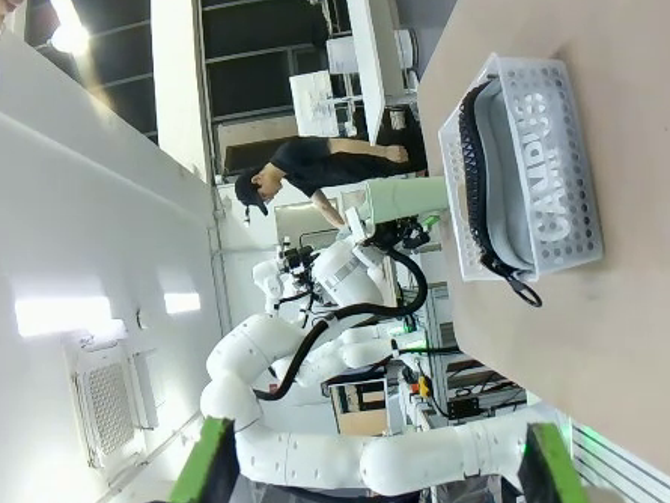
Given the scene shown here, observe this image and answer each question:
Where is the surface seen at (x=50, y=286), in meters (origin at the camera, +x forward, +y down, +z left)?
(3.207, 0.217, 1.829)

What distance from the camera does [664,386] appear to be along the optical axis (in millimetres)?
433

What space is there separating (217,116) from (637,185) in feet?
19.033

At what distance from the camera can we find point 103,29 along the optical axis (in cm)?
525.7

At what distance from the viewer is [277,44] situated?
5667mm

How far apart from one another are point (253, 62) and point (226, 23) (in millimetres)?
548

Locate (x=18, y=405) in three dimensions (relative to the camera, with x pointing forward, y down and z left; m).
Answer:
(2.672, 0.860, 1.793)

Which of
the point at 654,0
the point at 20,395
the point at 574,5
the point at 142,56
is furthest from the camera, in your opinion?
the point at 142,56

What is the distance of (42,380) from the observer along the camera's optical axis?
2.943 meters

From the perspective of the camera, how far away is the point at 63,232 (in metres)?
3.433

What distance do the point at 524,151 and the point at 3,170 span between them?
326.1 cm

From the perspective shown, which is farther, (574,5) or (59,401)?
(59,401)

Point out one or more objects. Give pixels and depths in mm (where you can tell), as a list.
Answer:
- pouch (503, 176)
- basket (544, 166): 488 mm

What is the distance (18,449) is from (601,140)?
3146 mm

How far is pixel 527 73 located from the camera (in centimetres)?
48.7

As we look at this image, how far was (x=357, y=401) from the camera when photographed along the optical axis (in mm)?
3966

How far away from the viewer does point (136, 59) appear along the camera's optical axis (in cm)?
537.0

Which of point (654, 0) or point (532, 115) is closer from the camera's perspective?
point (654, 0)
